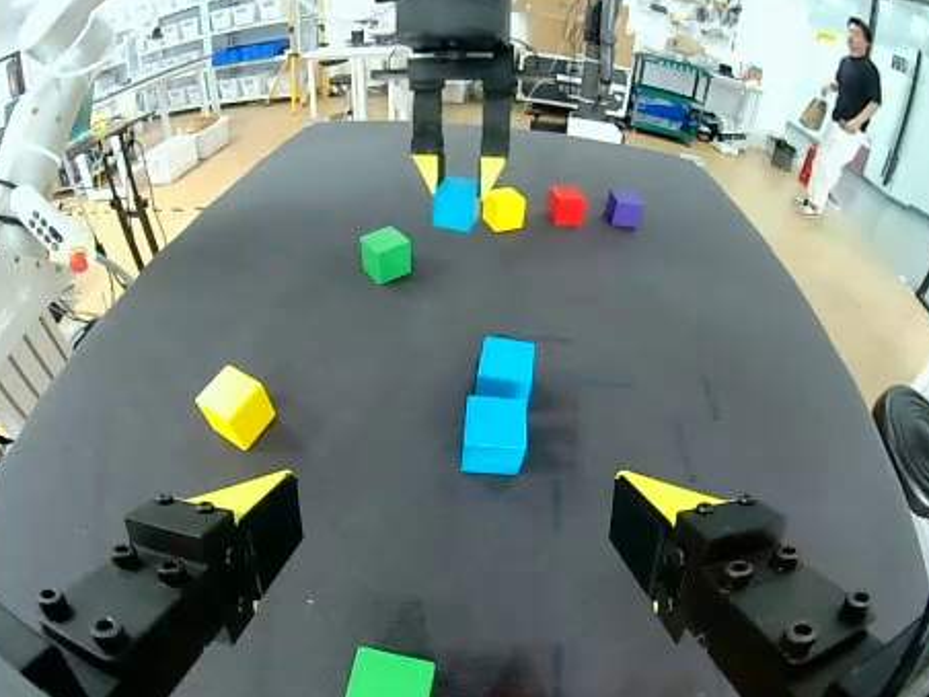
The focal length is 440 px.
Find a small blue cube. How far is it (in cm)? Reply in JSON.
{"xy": [492, 422], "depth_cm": 21.1}
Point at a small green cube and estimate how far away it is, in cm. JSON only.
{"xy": [387, 249], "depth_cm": 31.9}
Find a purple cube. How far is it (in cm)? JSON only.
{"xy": [625, 208], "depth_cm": 42.0}
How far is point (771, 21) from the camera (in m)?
2.913
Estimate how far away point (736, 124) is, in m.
3.588
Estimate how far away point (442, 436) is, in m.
0.237
